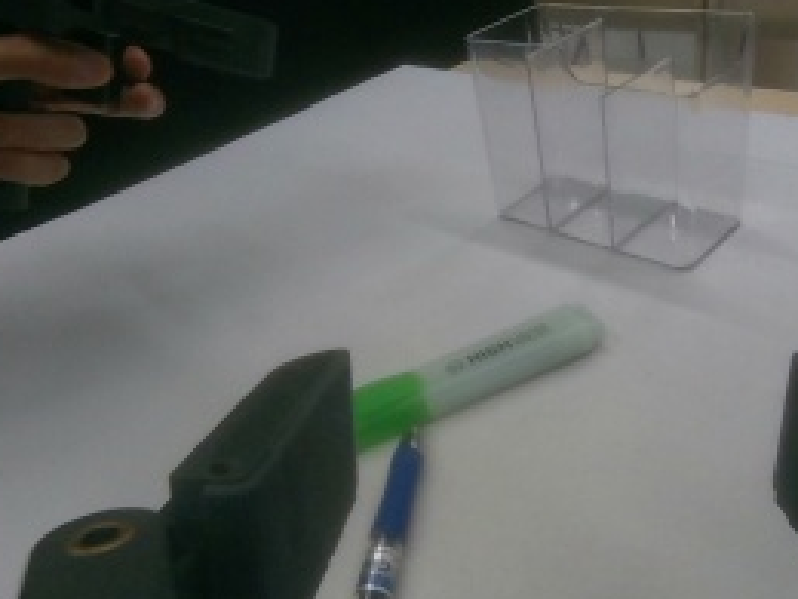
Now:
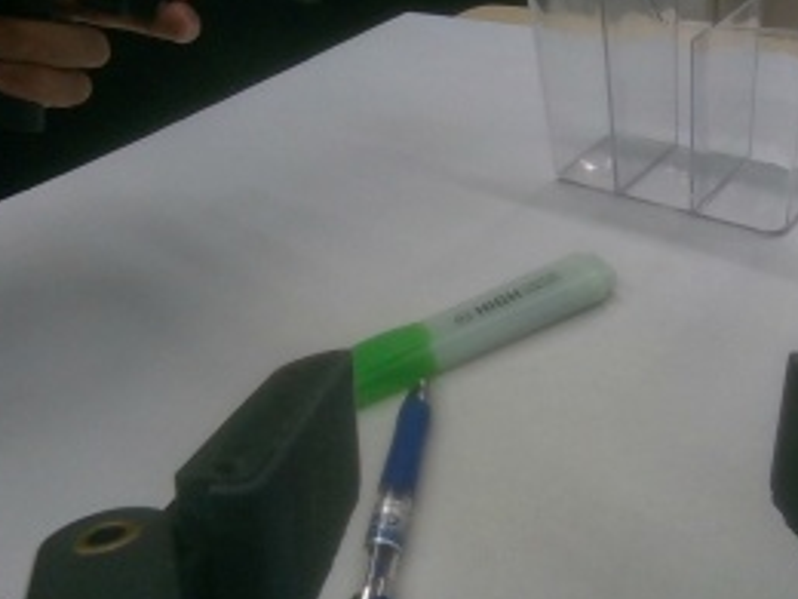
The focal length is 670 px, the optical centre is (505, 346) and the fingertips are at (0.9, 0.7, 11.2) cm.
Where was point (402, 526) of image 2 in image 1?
[394, 573]
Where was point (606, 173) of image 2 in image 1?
[541, 213]
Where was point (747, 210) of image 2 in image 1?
[662, 248]
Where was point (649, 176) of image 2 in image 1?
[579, 217]
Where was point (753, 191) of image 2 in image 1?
[668, 231]
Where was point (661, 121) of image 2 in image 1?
[588, 167]
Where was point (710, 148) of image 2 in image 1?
[632, 193]
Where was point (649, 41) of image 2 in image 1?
[573, 95]
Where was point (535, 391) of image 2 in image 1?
[523, 439]
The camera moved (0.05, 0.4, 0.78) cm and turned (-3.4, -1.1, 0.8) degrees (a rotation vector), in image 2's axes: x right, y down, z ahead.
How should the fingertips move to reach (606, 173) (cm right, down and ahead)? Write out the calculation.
Match in image 1: (541, 213)
Lens distortion: too large to triangulate
Depth by eye ≈ 33.1 cm
Right of the camera = (x - centre x) · depth / focal length = (606 - 505) · 33.1 / 670 = 5.0 cm
Down from the camera = (y - centre y) · depth / focal length = (173 - 346) · 33.1 / 670 = -8.5 cm
From the fingertips = (right, down, depth) - fingertips = (5.0, -8.5, 33.1) - (0.9, 0.7, 11.2) = (4.1, -9.2, 21.9) cm
Would closing now pinch that exact spot? no
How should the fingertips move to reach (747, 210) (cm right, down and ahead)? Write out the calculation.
Match in image 1: (662, 248)
Lens distortion: too large to triangulate
Depth by eye ≈ 29.3 cm
Right of the camera = (x - centre x) · depth / focal length = (747 - 505) · 29.3 / 670 = 10.6 cm
Down from the camera = (y - centre y) · depth / focal length = (210 - 346) · 29.3 / 670 = -5.9 cm
From the fingertips = (right, down, depth) - fingertips = (10.6, -5.9, 29.3) - (0.9, 0.7, 11.2) = (9.7, -6.6, 18.1) cm
Would closing now pinch that exact spot? no
